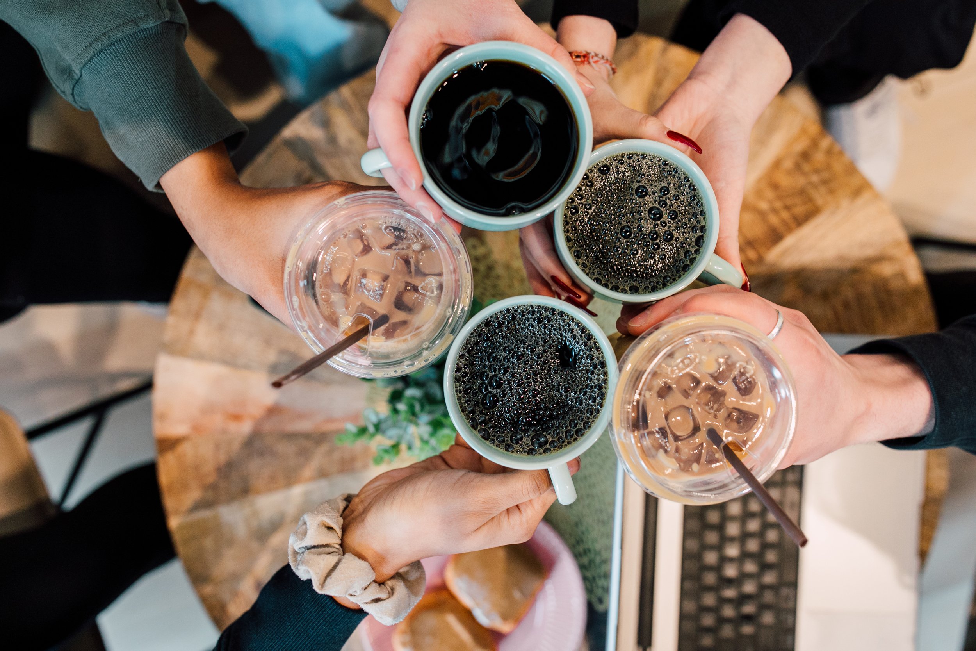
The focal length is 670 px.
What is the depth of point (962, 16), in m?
0.574
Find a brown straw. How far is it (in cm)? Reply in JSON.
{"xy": [757, 488], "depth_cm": 32.6}
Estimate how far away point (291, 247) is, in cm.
39.6
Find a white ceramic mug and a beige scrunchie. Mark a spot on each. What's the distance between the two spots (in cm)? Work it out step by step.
White ceramic mug: at (445, 72), depth ~ 35.1 cm
Beige scrunchie: at (349, 568), depth ~ 39.9 cm
Difference across the image ~ 28.2 cm
Depth difference = 39.9 - 35.1 = 4.8 cm
Total distance = sqrt(difference across the image**2 + depth difference**2) = sqrt(28.2**2 + 4.8**2) = 28.6 cm
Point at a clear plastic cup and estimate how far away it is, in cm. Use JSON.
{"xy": [715, 405], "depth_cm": 37.9}
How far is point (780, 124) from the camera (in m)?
0.533
